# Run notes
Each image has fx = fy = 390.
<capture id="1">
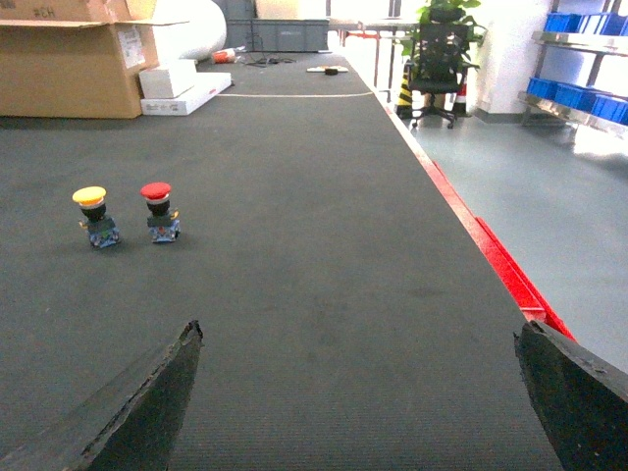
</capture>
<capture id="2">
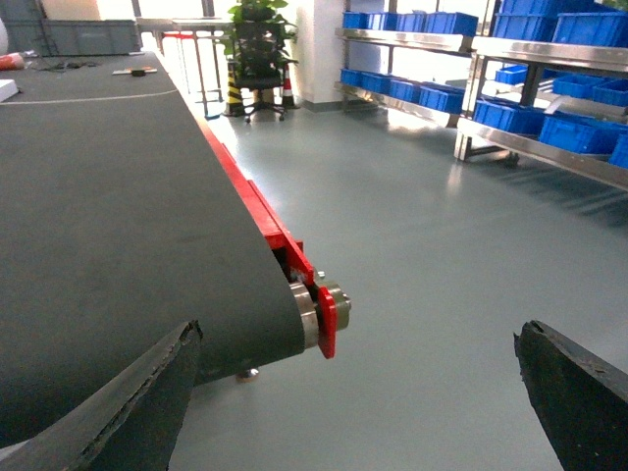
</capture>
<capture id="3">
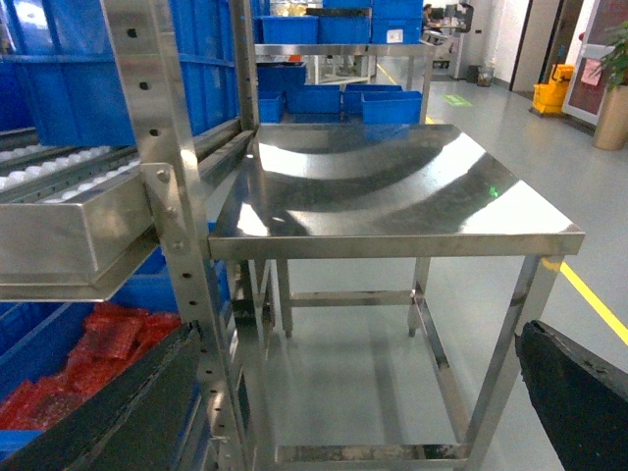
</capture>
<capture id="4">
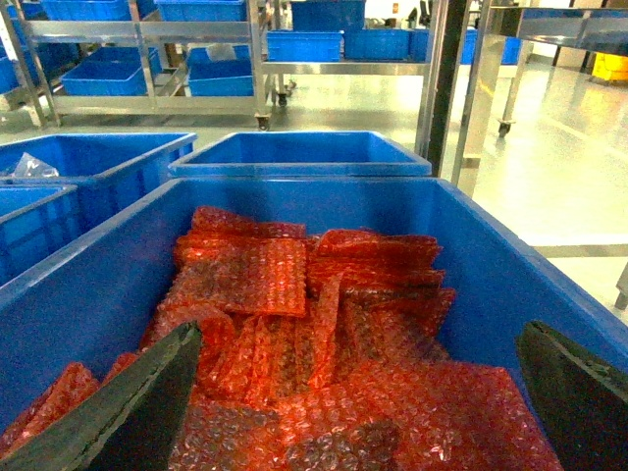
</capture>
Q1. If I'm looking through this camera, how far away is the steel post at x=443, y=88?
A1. 72.8 centimetres.

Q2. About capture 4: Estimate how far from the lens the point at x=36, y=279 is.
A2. 24.6 centimetres.

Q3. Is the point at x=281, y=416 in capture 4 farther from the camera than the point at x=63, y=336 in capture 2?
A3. No.

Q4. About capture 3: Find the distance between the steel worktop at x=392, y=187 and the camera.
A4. 71.6 centimetres.

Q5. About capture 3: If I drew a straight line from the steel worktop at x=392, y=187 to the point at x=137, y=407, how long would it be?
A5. 67.9 centimetres.

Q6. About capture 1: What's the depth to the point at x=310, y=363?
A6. 37.3 centimetres.

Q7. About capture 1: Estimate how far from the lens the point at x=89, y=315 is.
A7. 42.6 centimetres.

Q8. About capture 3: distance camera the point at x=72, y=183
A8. 67.3 centimetres.

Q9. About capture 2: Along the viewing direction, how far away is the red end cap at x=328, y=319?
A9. 46.7 centimetres.

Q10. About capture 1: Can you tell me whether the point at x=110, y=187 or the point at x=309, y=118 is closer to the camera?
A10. The point at x=110, y=187.

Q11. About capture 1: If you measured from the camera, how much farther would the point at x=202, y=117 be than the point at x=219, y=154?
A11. 27.5 centimetres.

